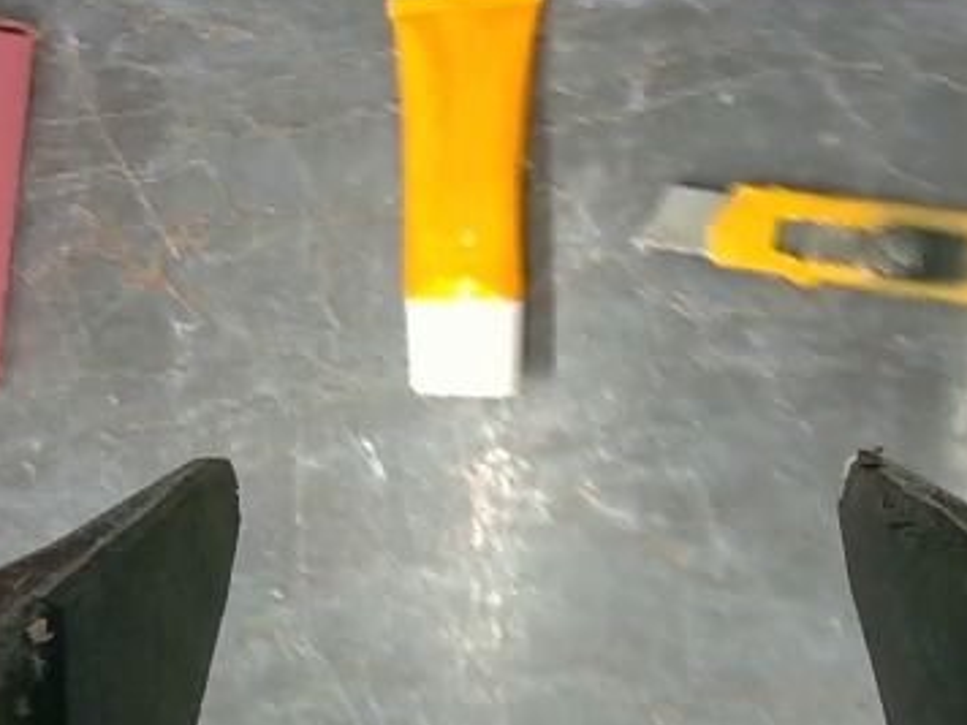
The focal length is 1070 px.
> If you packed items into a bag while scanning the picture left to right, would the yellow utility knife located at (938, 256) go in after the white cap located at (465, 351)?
Yes.
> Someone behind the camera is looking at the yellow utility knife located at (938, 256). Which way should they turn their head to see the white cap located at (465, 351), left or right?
Left.
